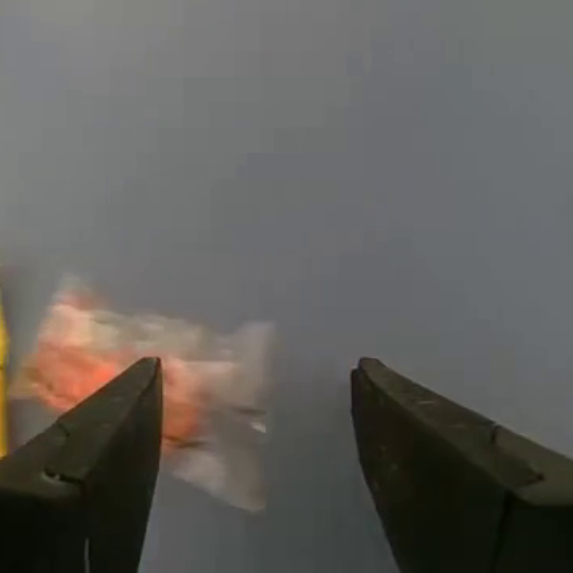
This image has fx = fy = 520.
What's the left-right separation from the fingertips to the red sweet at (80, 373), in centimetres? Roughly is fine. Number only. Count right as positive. -4
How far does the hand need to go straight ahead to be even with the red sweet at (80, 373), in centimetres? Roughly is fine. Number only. 2
